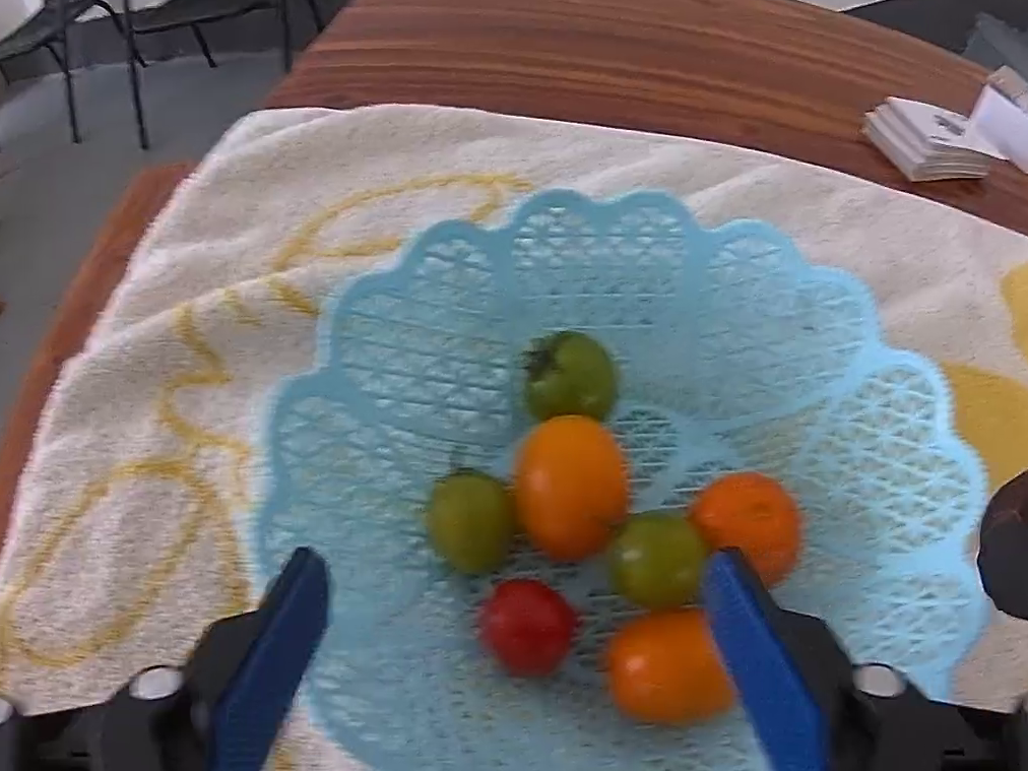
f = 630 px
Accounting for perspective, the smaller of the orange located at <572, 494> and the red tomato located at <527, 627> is the red tomato.
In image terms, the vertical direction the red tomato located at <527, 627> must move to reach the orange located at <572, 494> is up.
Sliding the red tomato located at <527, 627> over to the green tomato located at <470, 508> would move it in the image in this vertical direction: up.
